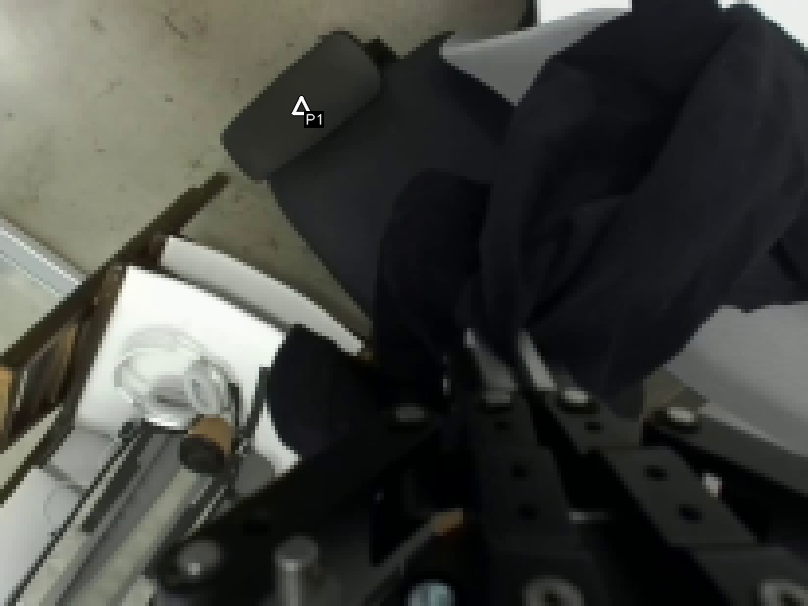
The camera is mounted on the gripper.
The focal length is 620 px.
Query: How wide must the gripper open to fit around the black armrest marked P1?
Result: 9.3cm
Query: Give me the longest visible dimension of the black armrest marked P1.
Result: 22.6cm
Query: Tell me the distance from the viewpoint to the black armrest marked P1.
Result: 79.3cm
